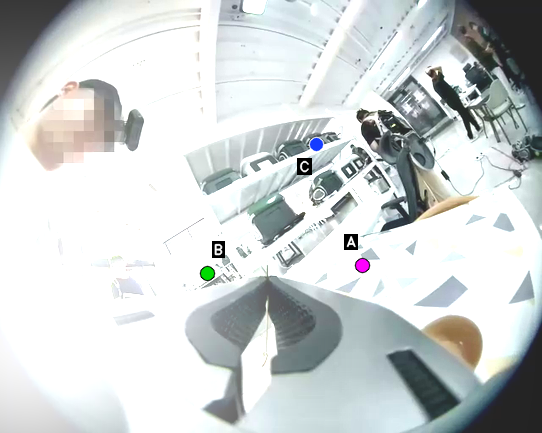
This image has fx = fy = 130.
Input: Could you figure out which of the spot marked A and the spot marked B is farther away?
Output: The spot marked B
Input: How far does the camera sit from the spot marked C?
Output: 1.19 metres
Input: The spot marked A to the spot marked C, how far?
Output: 1.20 metres
